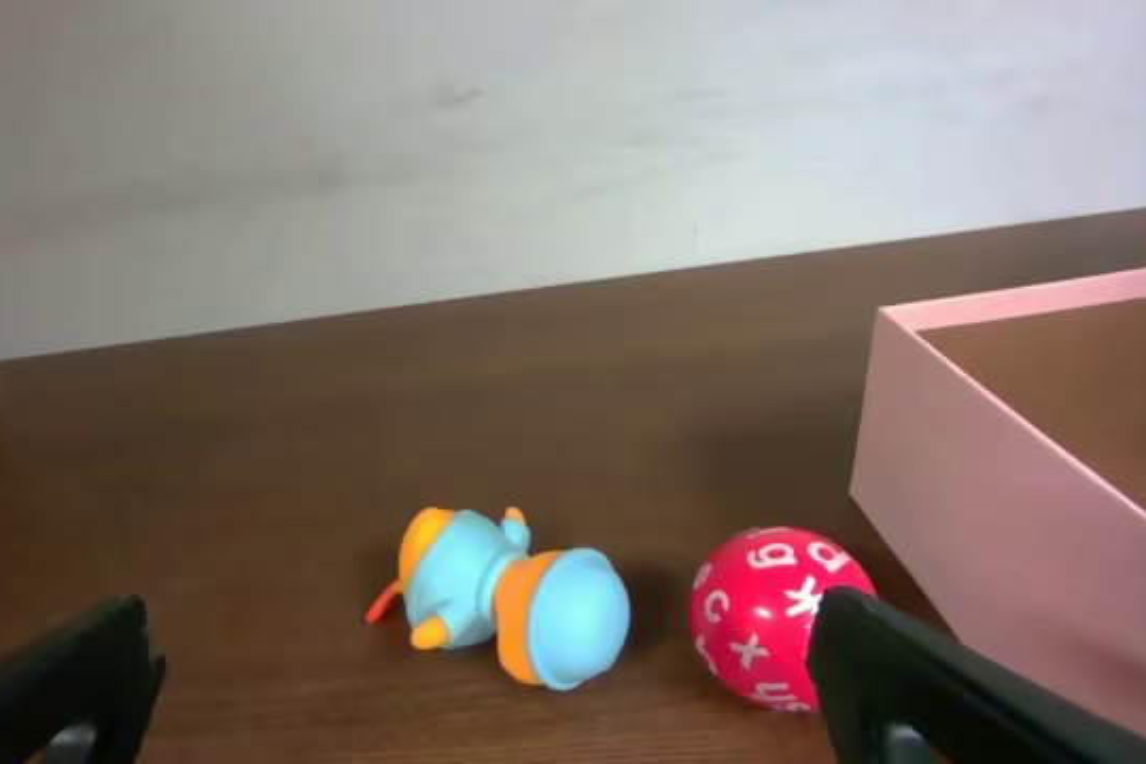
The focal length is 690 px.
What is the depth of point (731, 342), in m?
0.481
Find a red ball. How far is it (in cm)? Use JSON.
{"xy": [765, 580], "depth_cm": 23.7}
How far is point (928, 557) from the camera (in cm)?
28.0
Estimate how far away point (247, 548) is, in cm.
37.4
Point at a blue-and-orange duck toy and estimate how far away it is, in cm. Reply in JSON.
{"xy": [546, 601], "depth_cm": 25.3}
